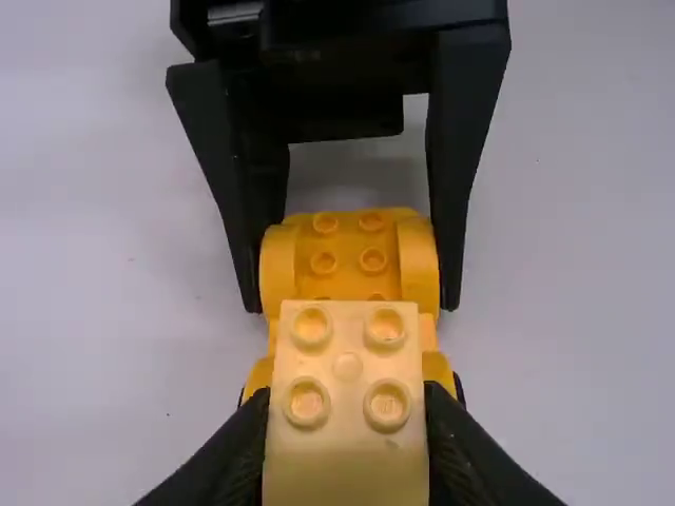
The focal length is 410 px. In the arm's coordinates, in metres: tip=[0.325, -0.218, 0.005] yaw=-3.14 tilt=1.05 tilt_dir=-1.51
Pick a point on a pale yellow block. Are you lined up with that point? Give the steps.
Pale yellow block: at (345, 443)
Going straight down, the gripper lands at: (348, 406)
Error right in the picture ≈ 0.001 m
Error up in the picture ≈ -0.009 m
Picture right, in the arm's axes = (cos(yaw), sin(yaw)) = (cos(-3.14), sin(-3.14)) = (-1.000, -0.002)
Picture up, in the arm's axes = (-sin(yaw), cos(yaw)) = (0.002, -1.000)
Move = error right · picture right + error up · picture up = 0.001 · (-1.000, -0.002) + (-0.009) · (0.002, -1.000) = (-0.001, 0.009) m
Target = tip + move = (0.325, -0.218) + (-0.001, 0.009) = (0.324, -0.209) m
Distance to move = √((-0.001)² + 0.009²) = 0.009 m
Lined up (within 0.02 m)? 0.009 < 0.02, so yes
